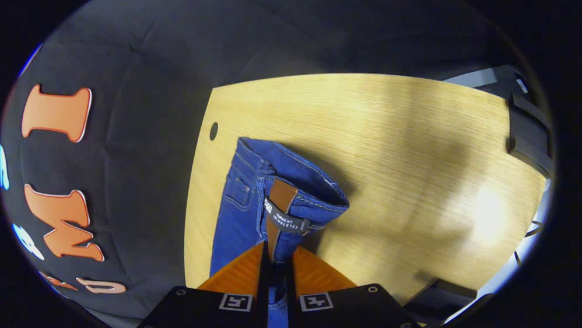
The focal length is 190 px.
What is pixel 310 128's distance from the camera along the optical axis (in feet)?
0.793

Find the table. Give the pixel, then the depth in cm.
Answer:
[393, 154], 16.1 cm

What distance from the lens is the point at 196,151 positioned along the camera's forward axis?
609 mm

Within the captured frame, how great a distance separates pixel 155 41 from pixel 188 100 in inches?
10.70

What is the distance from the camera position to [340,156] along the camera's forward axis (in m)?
0.205

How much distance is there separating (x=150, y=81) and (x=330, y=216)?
0.609 meters

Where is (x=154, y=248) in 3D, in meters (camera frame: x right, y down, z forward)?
(-0.589, 0.428, 0.584)

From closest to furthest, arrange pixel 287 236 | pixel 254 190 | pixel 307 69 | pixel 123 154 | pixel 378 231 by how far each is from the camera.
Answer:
pixel 287 236
pixel 378 231
pixel 254 190
pixel 123 154
pixel 307 69

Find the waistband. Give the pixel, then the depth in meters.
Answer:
(301, 201), 0.128 meters

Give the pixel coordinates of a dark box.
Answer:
[528, 131]

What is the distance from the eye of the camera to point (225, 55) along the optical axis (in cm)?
49.1

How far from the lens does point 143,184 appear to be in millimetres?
490

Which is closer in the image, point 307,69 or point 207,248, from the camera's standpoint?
point 207,248

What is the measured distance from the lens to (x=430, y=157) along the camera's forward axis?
0.135 metres

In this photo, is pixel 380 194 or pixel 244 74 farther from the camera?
pixel 244 74

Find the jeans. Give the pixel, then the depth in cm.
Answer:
(242, 212), 30.7 cm

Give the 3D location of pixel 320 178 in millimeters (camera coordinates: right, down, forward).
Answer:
(27, 15, 168)

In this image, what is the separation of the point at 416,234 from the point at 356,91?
0.183 meters

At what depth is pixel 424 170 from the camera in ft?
0.452

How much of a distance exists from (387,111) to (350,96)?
0.053m

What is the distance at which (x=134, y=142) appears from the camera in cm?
42.3
